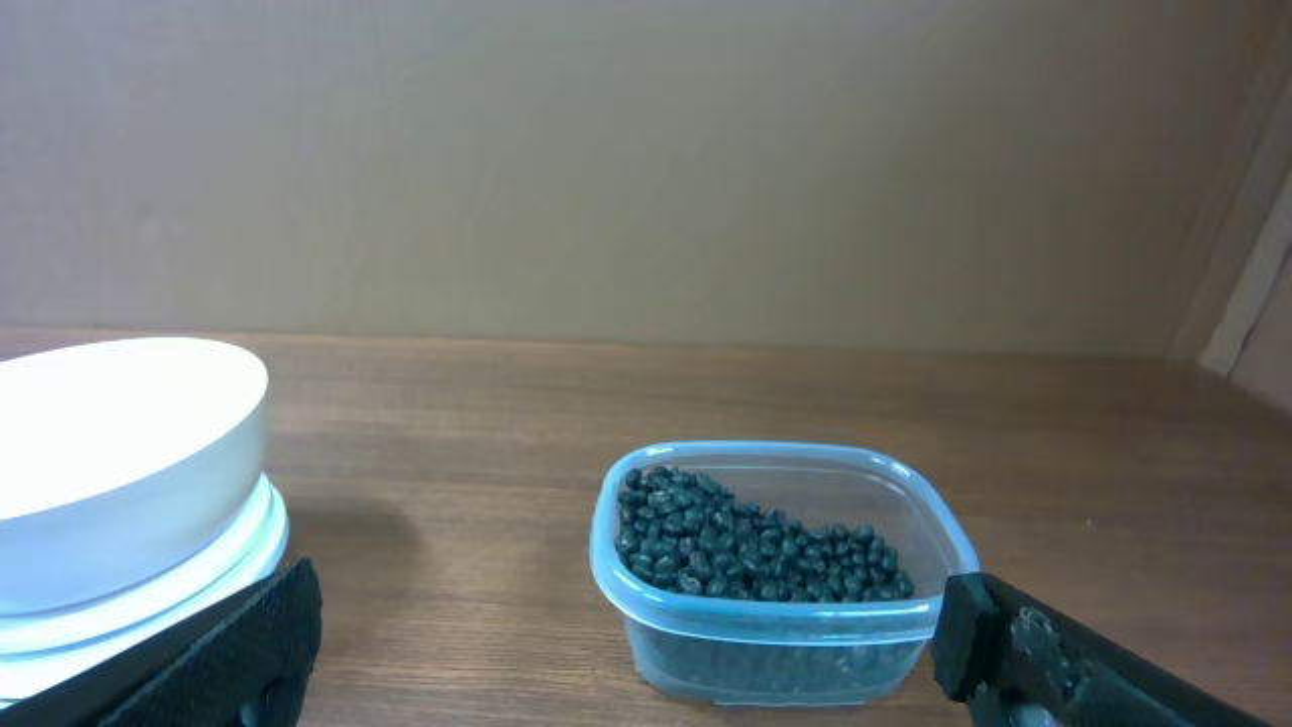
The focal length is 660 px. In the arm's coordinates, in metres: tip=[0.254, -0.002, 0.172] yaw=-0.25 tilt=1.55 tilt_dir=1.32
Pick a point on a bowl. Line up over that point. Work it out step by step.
Bowl: pixel (132, 414)
Spot straight below the gripper: below the picture
Error right in the picture: about -0.283 m
Error up in the picture: about 0.244 m
Picture right, in the arm's axes = (cos(yaw), sin(yaw)) = (cos(-0.25), sin(-0.25)) = (0.969, -0.247)
Picture up, in the arm's axes = (-sin(yaw), cos(yaw)) = (0.247, 0.969)
Move = error right * picture right + error up * picture up = -0.283 * (0.969, -0.247) + 0.244 * (0.247, 0.969) = (-0.214, 0.306) m
New position = tip + move = (0.254, -0.002) + (-0.214, 0.306) = (0.040, 0.304) m
Length of the move = sqrt((-0.214)^2 + 0.306^2) = 0.373 m
Lined up before moving (within 0.02 m)? 0.373 >= 0.02, so no
